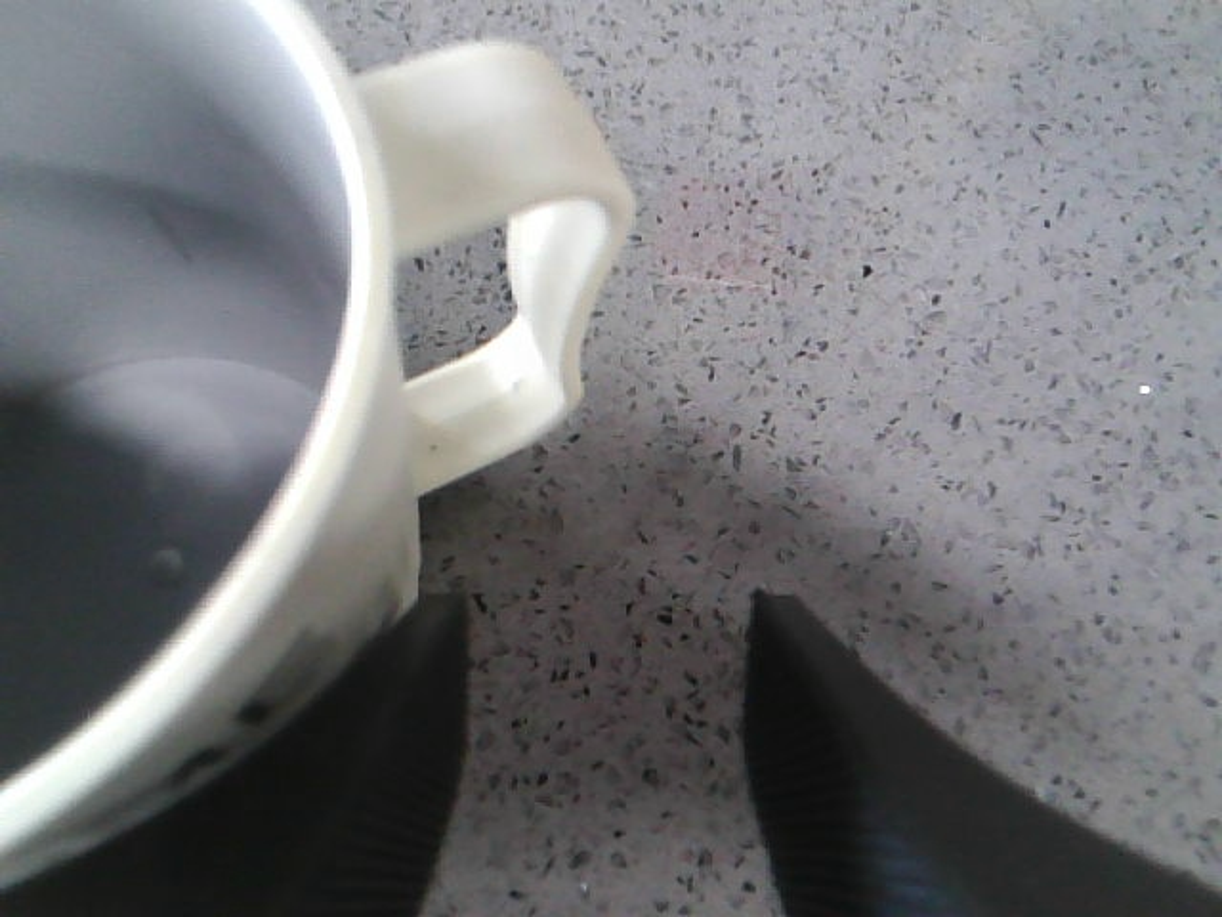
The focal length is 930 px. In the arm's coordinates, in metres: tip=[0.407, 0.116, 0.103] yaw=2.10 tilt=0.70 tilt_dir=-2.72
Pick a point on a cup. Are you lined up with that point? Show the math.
Cup: at (222, 449)
Where the gripper would land if it went straight down: (602, 710)
Offset right in the picture ≈ -0.063 m
Offset up in the picture ≈ 0.044 m
Picture right, in the arm's axes = (cos(yaw), sin(yaw)) = (cos(2.10), sin(2.10)) = (-0.505, 0.863)
Picture up, in the arm's axes = (-sin(yaw), cos(yaw)) = (-0.863, -0.505)
Move = offset right * picture right + offset up * picture up = -0.063 * (-0.505, 0.863) + 0.044 * (-0.863, -0.505) = (-0.006, -0.077) m
Target = tip + move = (0.407, 0.116) + (-0.006, -0.077) = (0.401, 0.039) m
Distance to move = sqrt((-0.006)^2 + (-0.077)^2) = 0.077 m
Lined up (within 0.02 m)? 0.077 >= 0.02, so no
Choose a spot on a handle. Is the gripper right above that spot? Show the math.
Handle: at (485, 138)
Where the gripper would land if it went straight down: (602, 710)
Offset right in the picture ≈ -0.016 m
Offset up in the picture ≈ 0.056 m
Picture right, in the arm's axes = (cos(yaw), sin(yaw)) = (cos(2.10), sin(2.10)) = (-0.505, 0.863)
Picture up, in the arm's axes = (-sin(yaw), cos(yaw)) = (-0.863, -0.505)
Move = offset right * picture right + offset up * picture up = -0.016 * (-0.505, 0.863) + 0.056 * (-0.863, -0.505) = (-0.040, -0.042) m
Target = tip + move = (0.407, 0.116) + (-0.040, -0.042) = (0.367, 0.074) m
Distance to move = sqrt((-0.040)^2 + (-0.042)^2) = 0.058 m
Lined up (within 0.02 m)? 0.058 >= 0.02, so no
